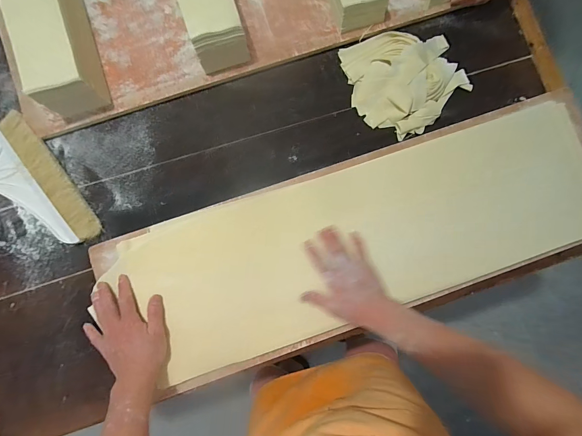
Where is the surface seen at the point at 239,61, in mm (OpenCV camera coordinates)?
(-103, -309, 604)

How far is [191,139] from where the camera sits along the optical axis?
2.043ft

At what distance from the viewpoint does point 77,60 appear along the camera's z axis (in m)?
0.528

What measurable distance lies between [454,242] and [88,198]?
2.311 feet

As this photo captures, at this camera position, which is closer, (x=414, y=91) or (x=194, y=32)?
(x=194, y=32)

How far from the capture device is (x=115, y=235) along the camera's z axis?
0.589 metres

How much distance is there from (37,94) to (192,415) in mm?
1476

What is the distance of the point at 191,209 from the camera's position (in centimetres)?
59.0

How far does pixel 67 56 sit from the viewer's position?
513mm

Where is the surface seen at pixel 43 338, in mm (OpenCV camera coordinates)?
(-453, 220, 569)

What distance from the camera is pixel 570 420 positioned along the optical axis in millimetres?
286

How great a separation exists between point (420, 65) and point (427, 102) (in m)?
0.073

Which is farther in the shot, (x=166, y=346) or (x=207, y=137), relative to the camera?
(x=207, y=137)

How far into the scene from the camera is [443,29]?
0.647 m

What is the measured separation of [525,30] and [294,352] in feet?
2.782

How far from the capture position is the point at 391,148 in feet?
1.949

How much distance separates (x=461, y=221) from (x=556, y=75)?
1.339 feet

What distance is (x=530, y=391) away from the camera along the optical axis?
1.061 feet

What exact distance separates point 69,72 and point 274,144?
0.361 meters

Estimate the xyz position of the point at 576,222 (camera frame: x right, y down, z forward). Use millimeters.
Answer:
(546, 9, 579)

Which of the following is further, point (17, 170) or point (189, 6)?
point (17, 170)
